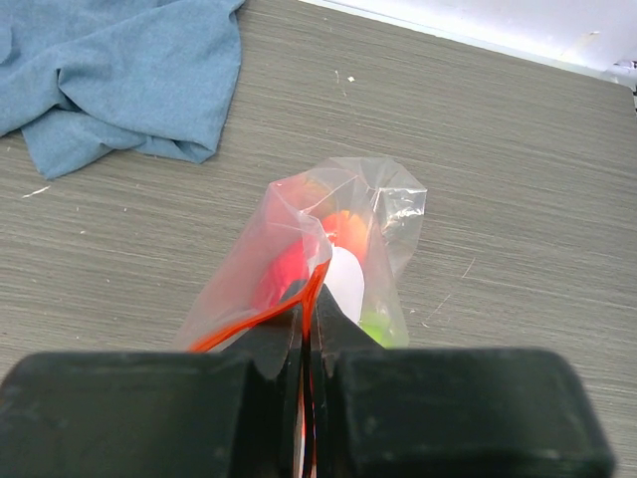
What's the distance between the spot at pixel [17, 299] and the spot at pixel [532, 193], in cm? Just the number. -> 53.6
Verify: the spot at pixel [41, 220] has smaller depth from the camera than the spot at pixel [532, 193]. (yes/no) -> Yes
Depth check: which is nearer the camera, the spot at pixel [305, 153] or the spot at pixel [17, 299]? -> spot at pixel [17, 299]
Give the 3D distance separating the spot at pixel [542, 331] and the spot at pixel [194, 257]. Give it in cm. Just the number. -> 35.8
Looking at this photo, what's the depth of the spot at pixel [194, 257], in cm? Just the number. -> 36.9
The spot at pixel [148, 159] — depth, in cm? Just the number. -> 39.4
